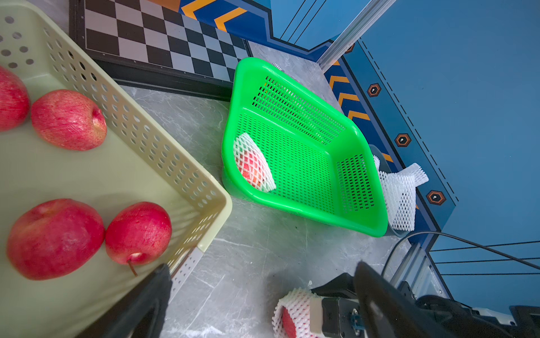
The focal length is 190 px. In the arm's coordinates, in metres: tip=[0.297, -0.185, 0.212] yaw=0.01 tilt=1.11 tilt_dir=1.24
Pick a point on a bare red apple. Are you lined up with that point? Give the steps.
Bare red apple: pixel (139, 230)
Where the gripper would land if lowered straight down: (177, 280)
Offset right in the image ≈ -0.057 m
Offset up in the image ≈ 0.039 m
Image right, in the arm's axes = (cos(yaw), sin(yaw)) = (cos(0.01), sin(0.01)) = (1.000, 0.010)
Image up, in the arm's axes = (-sin(yaw), cos(yaw)) = (-0.010, 1.000)
Move = offset right × image right + offset up × image up = -0.057 × (1.000, 0.010) + 0.039 × (-0.010, 1.000) = (-0.057, 0.038) m
Goal = tip + move = (0.297, -0.185) + (-0.057, 0.038) = (0.240, -0.147) m
Length of the move = √((-0.057)² + 0.038²) = 0.069 m
Lined up (within 0.02 m)? 0.069 ≥ 0.02, so no
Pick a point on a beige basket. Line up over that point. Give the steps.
Beige basket: pixel (111, 176)
Where the gripper would land if lowered straight down: (177, 280)
Offset right in the image ≈ -0.103 m
Offset up in the image ≈ 0.106 m
Image right, in the arm's axes = (cos(yaw), sin(yaw)) = (cos(0.01), sin(0.01)) = (1.000, 0.010)
Image up, in the arm's axes = (-sin(yaw), cos(yaw)) = (-0.010, 1.000)
Move = offset right × image right + offset up × image up = -0.103 × (1.000, 0.010) + 0.106 × (-0.010, 1.000) = (-0.104, 0.105) m
Goal = tip + move = (0.297, -0.185) + (-0.104, 0.105) = (0.193, -0.080) m
Length of the move = √((-0.104)² + 0.105²) = 0.148 m
Lined up before the move (within 0.02 m)? 0.148 ≥ 0.02, so no
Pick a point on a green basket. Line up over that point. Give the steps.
Green basket: pixel (312, 143)
Where the gripper would land if lowered straight down: (177, 280)
Offset right in the image ≈ 0.277 m
Offset up in the image ≈ 0.300 m
Image right, in the arm's axes = (cos(yaw), sin(yaw)) = (cos(0.01), sin(0.01)) = (1.000, 0.010)
Image up, in the arm's axes = (-sin(yaw), cos(yaw)) = (-0.010, 1.000)
Move = offset right × image right + offset up × image up = 0.277 × (1.000, 0.010) + 0.300 × (-0.010, 1.000) = (0.274, 0.303) m
Goal = tip + move = (0.297, -0.185) + (0.274, 0.303) = (0.571, 0.118) m
Length of the move = √(0.274² + 0.303²) = 0.409 m
Lined up before the move (within 0.02 m)? 0.409 ≥ 0.02, so no
